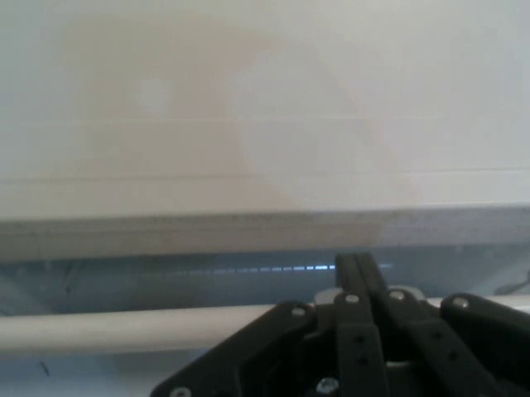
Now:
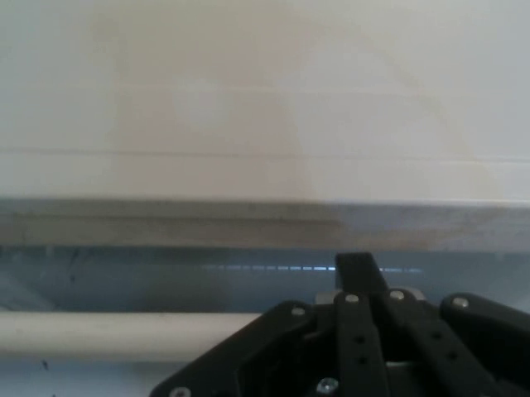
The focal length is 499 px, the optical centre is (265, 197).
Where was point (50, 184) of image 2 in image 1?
[61, 207]
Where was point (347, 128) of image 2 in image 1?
[307, 149]
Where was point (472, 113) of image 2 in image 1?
[409, 132]
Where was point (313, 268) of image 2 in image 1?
[291, 268]
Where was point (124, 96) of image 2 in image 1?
[119, 130]
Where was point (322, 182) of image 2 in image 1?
[289, 195]
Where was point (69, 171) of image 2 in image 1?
[76, 196]
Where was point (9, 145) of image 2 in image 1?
[24, 176]
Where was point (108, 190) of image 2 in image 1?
[111, 210]
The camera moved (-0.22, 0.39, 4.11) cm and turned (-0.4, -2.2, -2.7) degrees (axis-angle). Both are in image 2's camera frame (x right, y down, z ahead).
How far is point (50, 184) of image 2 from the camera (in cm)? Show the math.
Match in image 1: (61, 207)
Lens distortion: small
Without the rotation = (61, 207) rotated by (0.4, 2.2, 2.7) degrees = (83, 194)
Shift in x = 83 - 50 = 33 px
Pixels from centre = 83 - 265 = -182 px
Depth = (focal length * move right - pixels from centre * move ahead) / shift = (499 * (-0.22) - (-182) * 4.11) / 33 = (-109.78 - (-748.02)) / 33 = 638.24 / 33 = 19.3 cm
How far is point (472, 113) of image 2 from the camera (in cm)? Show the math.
Match in image 1: (409, 132)
Lens distortion: small
Without the rotation = (409, 132) rotated by (0.4, 2.2, 2.7) degrees = (433, 135)
Shift in x = 433 - 472 = -39 px
Pixels from centre = 433 - 265 = 168 px
Depth = (focal length * move right - pixels from centre * move ahead) / shift = (499 * (-0.22) - 168 * 4.11) / (-39) = (-109.78 - 690.48) / (-39) = -800.26 / (-39) = 20.5 cm
